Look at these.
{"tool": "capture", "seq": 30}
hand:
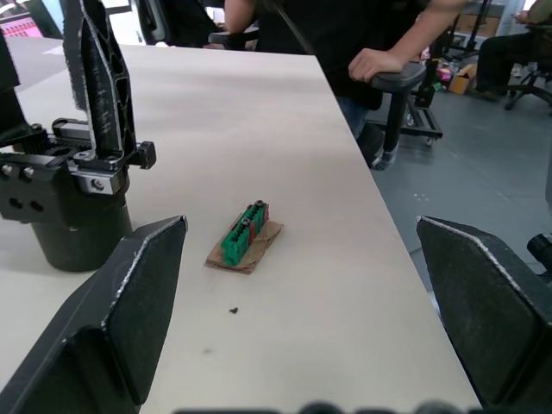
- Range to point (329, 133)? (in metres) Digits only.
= 0.372
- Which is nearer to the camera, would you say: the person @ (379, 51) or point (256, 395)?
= point (256, 395)
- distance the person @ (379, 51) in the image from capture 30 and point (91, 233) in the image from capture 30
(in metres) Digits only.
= 0.816
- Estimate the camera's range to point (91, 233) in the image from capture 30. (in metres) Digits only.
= 0.174
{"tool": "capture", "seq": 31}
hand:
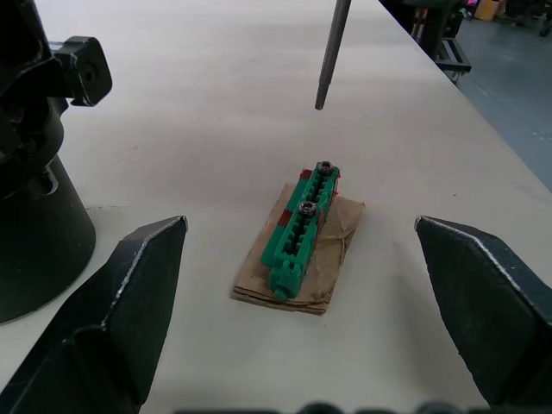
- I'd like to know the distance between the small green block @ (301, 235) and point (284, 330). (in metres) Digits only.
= 0.027
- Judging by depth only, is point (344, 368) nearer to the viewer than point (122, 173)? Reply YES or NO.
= YES
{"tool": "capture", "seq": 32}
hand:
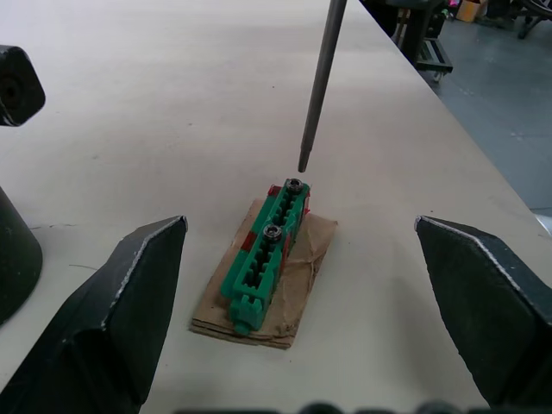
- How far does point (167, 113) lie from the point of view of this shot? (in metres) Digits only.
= 0.177
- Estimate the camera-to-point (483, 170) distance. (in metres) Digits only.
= 0.156
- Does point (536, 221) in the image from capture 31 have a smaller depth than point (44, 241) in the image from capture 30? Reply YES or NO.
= YES
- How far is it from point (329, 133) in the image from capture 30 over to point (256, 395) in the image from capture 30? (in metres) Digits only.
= 0.286
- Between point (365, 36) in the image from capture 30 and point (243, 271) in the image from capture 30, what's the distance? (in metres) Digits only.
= 0.831
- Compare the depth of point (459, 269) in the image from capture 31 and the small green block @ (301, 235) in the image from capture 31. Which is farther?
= small green block @ (301, 235) in the image from capture 31
